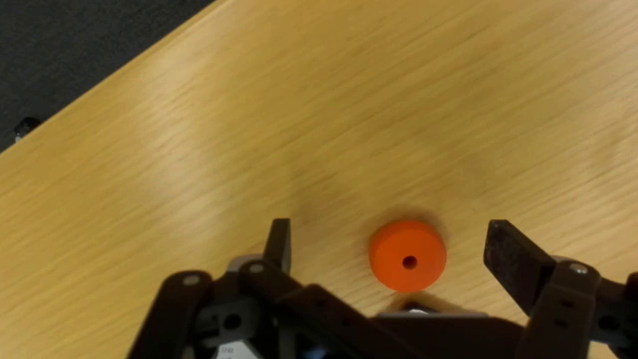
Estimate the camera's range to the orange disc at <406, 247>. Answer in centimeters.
17.3 centimeters

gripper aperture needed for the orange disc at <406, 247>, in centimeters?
3.7 centimeters

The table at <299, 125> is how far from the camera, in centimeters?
16.5 centimeters

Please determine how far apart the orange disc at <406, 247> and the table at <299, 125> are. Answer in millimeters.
76 millimeters

